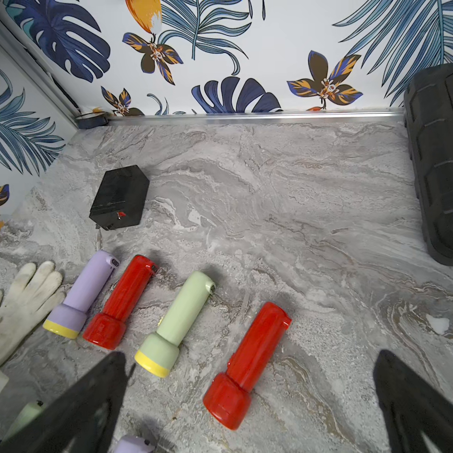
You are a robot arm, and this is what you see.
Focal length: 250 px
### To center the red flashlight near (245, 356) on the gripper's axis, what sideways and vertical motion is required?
Left: 0.8 centimeters, then down: 15.8 centimeters.

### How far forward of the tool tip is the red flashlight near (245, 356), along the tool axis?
Approx. 12.4 centimeters.

